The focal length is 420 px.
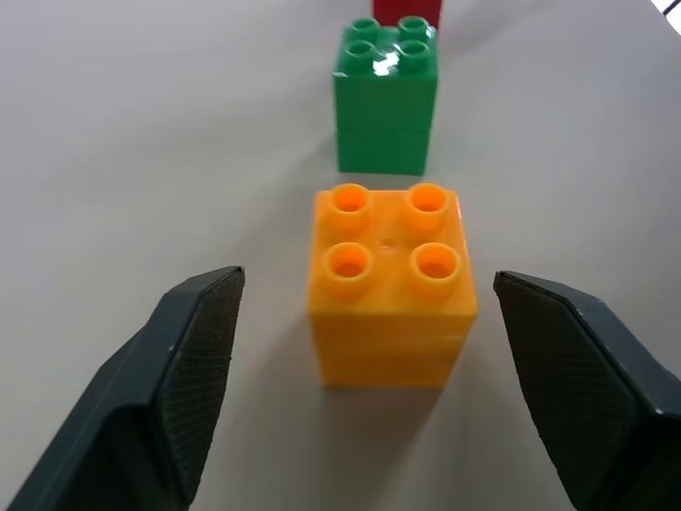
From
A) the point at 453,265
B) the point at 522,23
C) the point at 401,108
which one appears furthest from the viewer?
the point at 522,23

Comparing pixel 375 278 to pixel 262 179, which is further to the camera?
pixel 262 179

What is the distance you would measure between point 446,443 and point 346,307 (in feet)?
0.136

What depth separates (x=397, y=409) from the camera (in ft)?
0.325

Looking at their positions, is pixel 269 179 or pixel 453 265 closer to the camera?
pixel 453 265

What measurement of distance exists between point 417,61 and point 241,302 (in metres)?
0.086

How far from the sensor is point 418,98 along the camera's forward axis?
127 millimetres

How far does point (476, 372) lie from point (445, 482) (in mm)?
26

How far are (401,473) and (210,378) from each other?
0.047 metres

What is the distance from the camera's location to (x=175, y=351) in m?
0.064

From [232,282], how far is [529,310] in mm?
66

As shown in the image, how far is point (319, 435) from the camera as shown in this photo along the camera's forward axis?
0.095 meters

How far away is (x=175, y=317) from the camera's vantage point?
0.070 metres

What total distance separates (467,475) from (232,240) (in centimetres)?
9.0

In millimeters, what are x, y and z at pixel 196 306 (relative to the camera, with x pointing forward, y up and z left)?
(75, -9, 26)

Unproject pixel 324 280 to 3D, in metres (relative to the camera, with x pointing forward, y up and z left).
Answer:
(0.080, -0.004, 0.003)

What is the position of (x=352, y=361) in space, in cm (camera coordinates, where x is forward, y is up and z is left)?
(9.2, -2.3, -0.3)

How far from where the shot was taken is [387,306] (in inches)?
3.09

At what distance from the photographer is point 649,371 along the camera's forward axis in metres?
0.060

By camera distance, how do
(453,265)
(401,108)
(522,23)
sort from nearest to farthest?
(453,265), (401,108), (522,23)

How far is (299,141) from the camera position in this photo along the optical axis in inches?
6.37

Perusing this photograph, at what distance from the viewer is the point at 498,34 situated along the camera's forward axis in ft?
0.643

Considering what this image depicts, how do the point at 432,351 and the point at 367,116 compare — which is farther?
the point at 367,116
